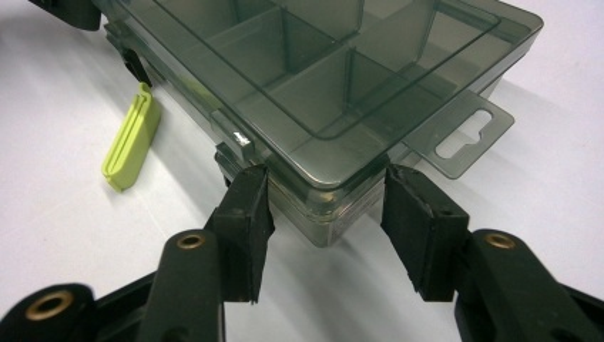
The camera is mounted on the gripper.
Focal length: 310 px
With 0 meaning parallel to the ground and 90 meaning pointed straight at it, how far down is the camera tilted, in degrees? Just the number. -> 55
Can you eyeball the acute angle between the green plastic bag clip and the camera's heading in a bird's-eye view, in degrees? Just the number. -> 4
